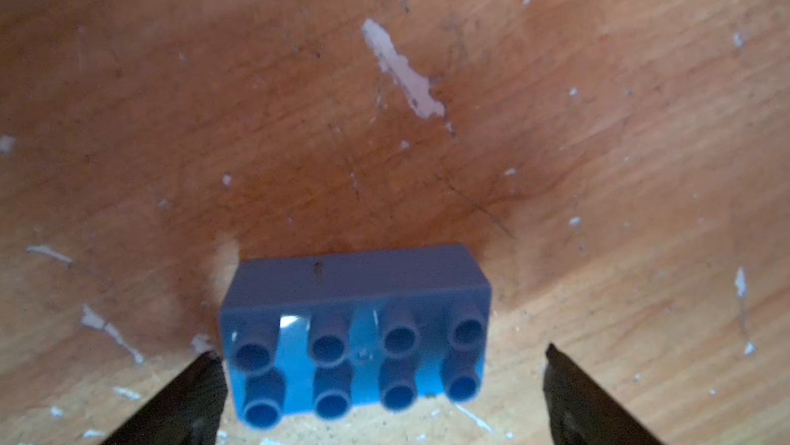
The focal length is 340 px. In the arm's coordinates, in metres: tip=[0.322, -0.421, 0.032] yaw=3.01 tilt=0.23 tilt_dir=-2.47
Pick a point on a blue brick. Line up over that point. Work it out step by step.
Blue brick: at (344, 330)
Where the gripper would land: (379, 367)
Offset right in the picture ≈ -0.010 m
Offset up in the picture ≈ 0.022 m
Picture right, in the arm's axes = (cos(yaw), sin(yaw)) = (cos(3.01), sin(3.01)) = (-0.991, 0.131)
Picture up, in the arm's axes = (-sin(yaw), cos(yaw)) = (-0.131, -0.991)
Move = offset right × picture right + offset up × picture up = -0.010 × (-0.991, 0.131) + 0.022 × (-0.131, -0.991) = (0.007, -0.023) m
Target = tip + move = (0.322, -0.421) + (0.007, -0.023) = (0.329, -0.444) m
Distance to move = √(0.007² + (-0.023)²) = 0.024 m
Already lined up (within 0.02 m)? 0.024 ≥ 0.02, so no
